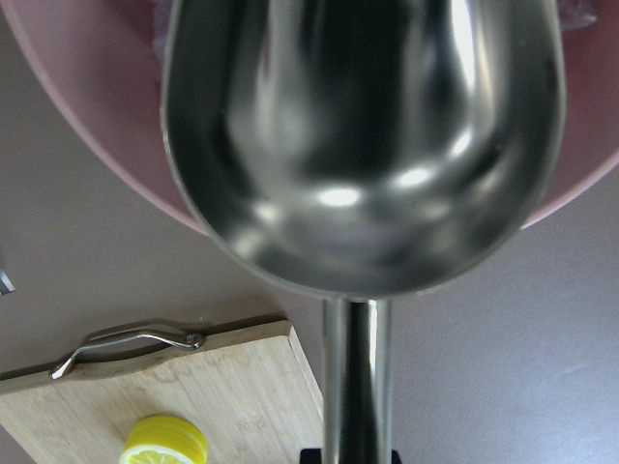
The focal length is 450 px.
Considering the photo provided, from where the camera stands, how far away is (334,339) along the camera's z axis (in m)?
0.109

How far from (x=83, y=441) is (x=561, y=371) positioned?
1.146 feet

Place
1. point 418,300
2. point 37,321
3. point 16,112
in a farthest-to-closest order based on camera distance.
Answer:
point 37,321
point 418,300
point 16,112

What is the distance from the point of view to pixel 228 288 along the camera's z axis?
285 mm

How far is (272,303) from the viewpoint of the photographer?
0.288 m

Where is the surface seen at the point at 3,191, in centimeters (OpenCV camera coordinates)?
(-17.9, -2.3, 26.0)

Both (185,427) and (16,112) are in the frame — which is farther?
(185,427)

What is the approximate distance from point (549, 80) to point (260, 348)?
0.227 m

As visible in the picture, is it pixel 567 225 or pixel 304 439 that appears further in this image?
pixel 304 439

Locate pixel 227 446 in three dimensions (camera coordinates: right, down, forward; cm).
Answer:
(-6.1, 16.0, 33.1)

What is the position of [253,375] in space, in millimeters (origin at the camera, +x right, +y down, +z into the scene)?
(-38, 96, 296)

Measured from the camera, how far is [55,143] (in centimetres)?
24.5

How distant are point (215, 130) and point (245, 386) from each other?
228 millimetres

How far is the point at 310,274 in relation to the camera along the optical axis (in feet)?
0.351

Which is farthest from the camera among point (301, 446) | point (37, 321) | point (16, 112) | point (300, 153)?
point (301, 446)

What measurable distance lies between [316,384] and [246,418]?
0.183 ft

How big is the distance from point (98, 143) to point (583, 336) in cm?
30.2

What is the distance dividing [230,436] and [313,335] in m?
0.103

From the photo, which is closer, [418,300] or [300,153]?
[300,153]

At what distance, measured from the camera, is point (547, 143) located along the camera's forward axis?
0.357 ft

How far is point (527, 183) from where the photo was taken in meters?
0.108

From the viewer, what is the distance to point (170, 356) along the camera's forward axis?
295mm

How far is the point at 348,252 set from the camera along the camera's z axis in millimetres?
109
